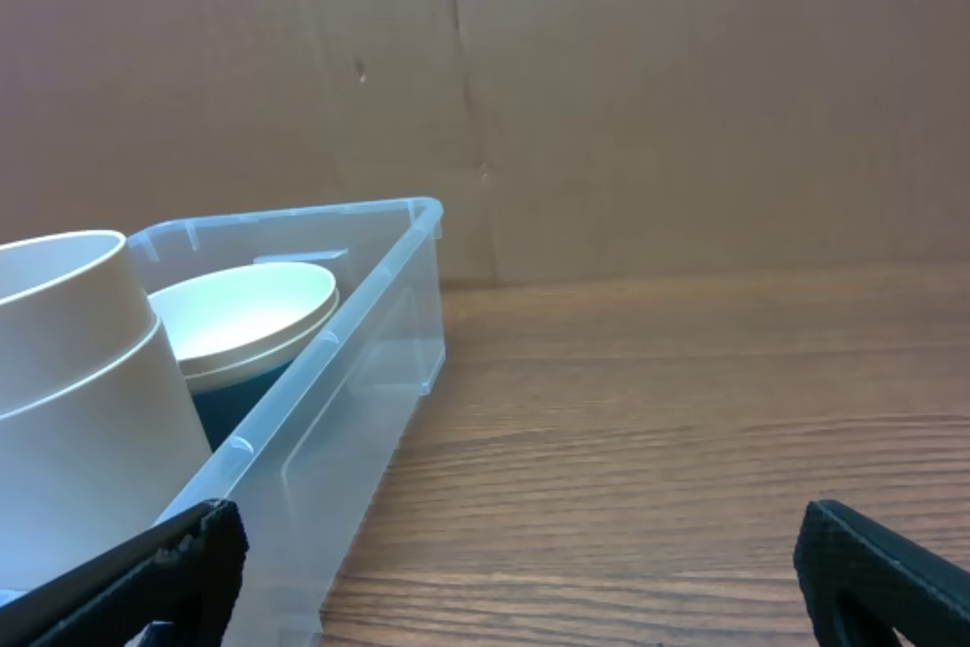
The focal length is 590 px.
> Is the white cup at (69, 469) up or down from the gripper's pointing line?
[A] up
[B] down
[B]
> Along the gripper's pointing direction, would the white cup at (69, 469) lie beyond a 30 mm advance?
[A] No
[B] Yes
[B]
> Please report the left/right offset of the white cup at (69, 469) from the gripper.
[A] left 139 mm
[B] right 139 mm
[A]
